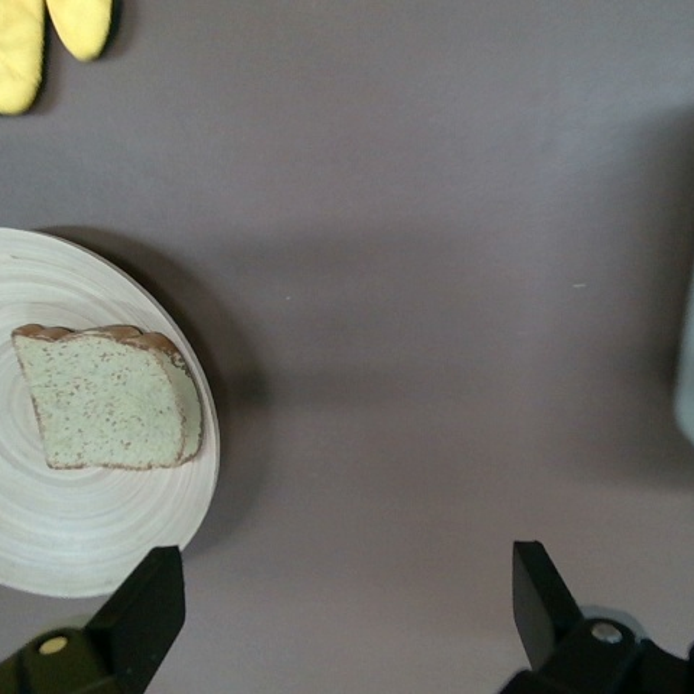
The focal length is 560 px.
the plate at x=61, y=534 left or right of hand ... Left
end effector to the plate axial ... 30.2 cm
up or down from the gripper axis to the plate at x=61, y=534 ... Down
